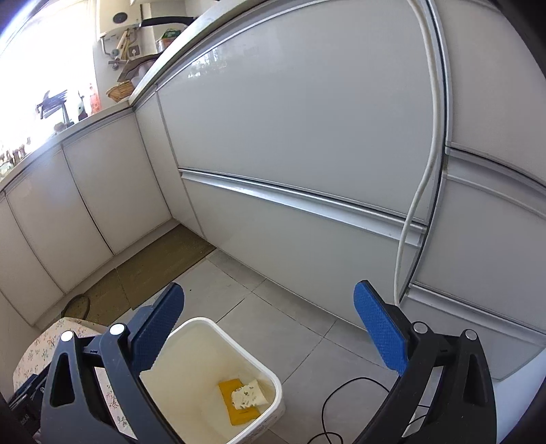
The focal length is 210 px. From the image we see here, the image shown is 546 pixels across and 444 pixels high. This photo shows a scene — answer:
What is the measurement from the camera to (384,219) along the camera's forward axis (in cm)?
26.3

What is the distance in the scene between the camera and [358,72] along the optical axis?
0.181 metres

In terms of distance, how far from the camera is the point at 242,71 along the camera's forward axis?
28.6 centimetres

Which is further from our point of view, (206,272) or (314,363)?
(206,272)

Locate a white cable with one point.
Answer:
(428,171)

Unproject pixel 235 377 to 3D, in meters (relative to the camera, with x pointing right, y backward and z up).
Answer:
(-0.086, -0.440, -0.392)

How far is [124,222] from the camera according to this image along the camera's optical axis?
35.11 inches

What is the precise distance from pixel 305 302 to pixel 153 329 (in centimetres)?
62.3

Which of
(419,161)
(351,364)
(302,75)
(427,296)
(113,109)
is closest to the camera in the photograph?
(419,161)

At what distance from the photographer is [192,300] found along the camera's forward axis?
2.331ft

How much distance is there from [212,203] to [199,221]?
211mm

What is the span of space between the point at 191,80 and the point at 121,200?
0.757m

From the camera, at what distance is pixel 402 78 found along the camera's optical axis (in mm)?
150

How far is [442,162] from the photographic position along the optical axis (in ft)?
0.562

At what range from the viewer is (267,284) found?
2.384ft

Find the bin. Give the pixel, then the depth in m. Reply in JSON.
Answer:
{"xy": [205, 345], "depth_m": 0.359}

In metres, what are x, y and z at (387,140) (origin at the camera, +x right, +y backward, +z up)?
(0.141, -0.208, 0.103)

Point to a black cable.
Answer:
(324, 407)

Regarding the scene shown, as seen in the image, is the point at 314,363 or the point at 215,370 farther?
the point at 314,363

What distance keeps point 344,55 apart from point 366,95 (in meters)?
0.057
